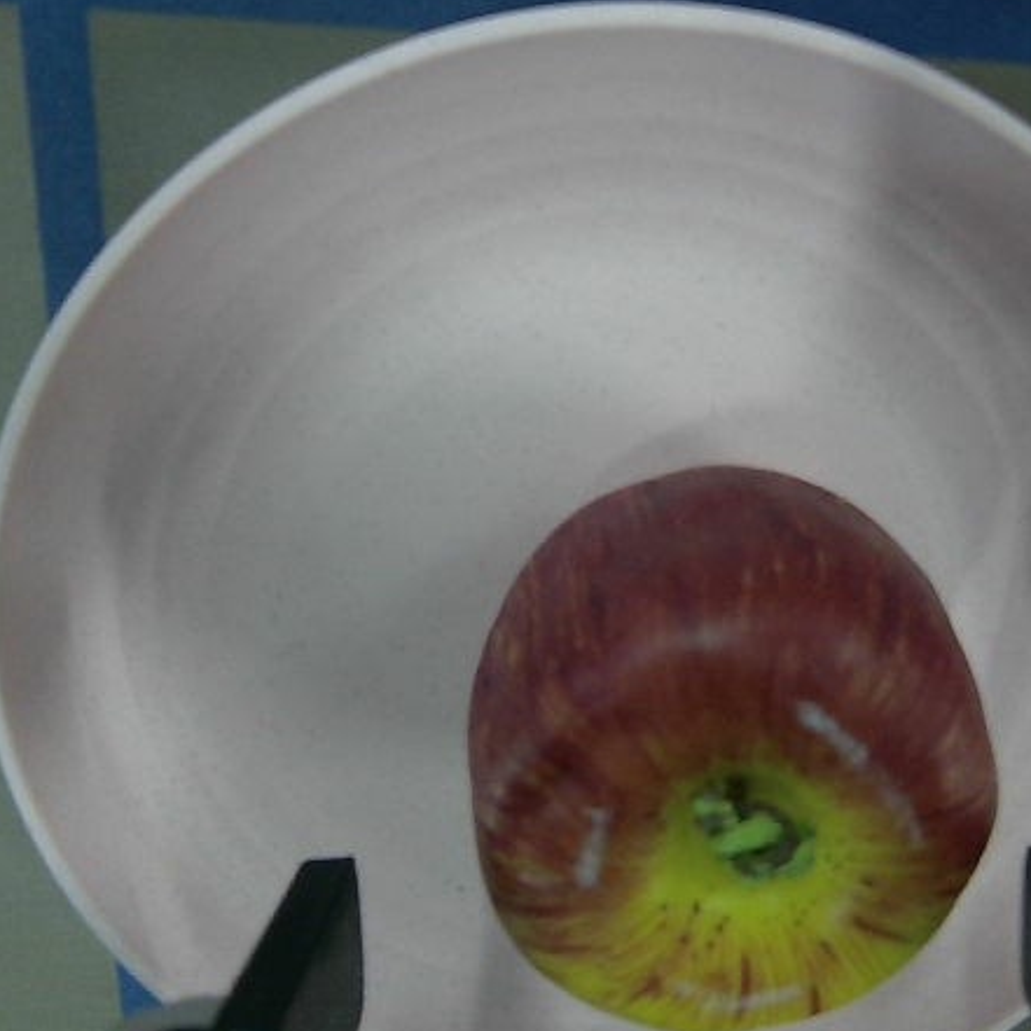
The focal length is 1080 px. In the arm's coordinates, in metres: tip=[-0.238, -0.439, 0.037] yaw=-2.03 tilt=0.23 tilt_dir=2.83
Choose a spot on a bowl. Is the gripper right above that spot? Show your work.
Bowl: pixel (548, 258)
Going straight down, the gripper lands at: (681, 878)
Error right in the picture ≈ -0.018 m
Error up in the picture ≈ 0.087 m
Picture right, in the arm's axes = (cos(yaw), sin(yaw)) = (cos(-2.03), sin(-2.03)) = (-0.443, -0.896)
Picture up, in the arm's axes = (-sin(yaw), cos(yaw)) = (0.896, -0.443)
Move = error right × picture right + error up × picture up = -0.018 × (-0.443, -0.896) + 0.087 × (0.896, -0.443) = (0.086, -0.022) m
Goal = tip + move = (-0.238, -0.439) + (0.086, -0.022) = (-0.152, -0.461) m
Length of the move = √(0.086² + (-0.022)²) = 0.089 m
Lined up (within 0.02 m)? 0.089 ≥ 0.02, so no
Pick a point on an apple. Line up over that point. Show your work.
Apple: pixel (735, 767)
Going straight down, the gripper lands at: (681, 878)
Error right in the picture ≈ 0.003 m
Error up in the picture ≈ 0.035 m
Picture right, in the arm's axes = (cos(yaw), sin(yaw)) = (cos(-2.03), sin(-2.03)) = (-0.443, -0.896)
Picture up, in the arm's axes = (-sin(yaw), cos(yaw)) = (0.896, -0.443)
Move = error right × picture right + error up × picture up = 0.003 × (-0.443, -0.896) + 0.035 × (0.896, -0.443) = (0.030, -0.018) m
Goal = tip + move = (-0.238, -0.439) + (0.030, -0.018) = (-0.208, -0.457) m
Length of the move = √(0.030² + (-0.018)²) = 0.035 m
Lined up before the move (within 0.02 m)? 0.035 ≥ 0.02, so no
